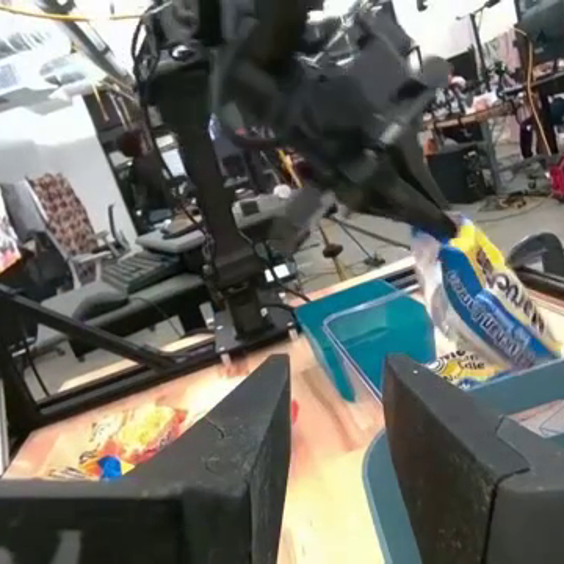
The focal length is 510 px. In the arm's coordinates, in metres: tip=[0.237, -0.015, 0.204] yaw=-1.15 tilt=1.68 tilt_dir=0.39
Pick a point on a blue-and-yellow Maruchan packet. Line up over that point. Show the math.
Blue-and-yellow Maruchan packet: pixel (483, 306)
Spot straight below the gripper: below the picture
Gap right in the picture ≈ 0.100 m
Gap up in the picture ≈ 0.239 m
Picture right, in the arm's axes = (cos(yaw), sin(yaw)) = (cos(-1.15), sin(-1.15)) = (0.408, -0.913)
Picture up, in the arm's axes = (-sin(yaw), cos(yaw)) = (0.913, 0.408)
Move = gap right × picture right + gap up × picture up = 0.100 × (0.408, -0.913) + 0.239 × (0.913, 0.408) = (0.259, 0.006) m
Goal = tip + move = (0.237, -0.015) + (0.259, 0.006) = (0.496, -0.009) m
Length of the move = √(0.259² + 0.006²) = 0.259 m
Lined up already (within 0.02 m)? 0.259 ≥ 0.02, so no
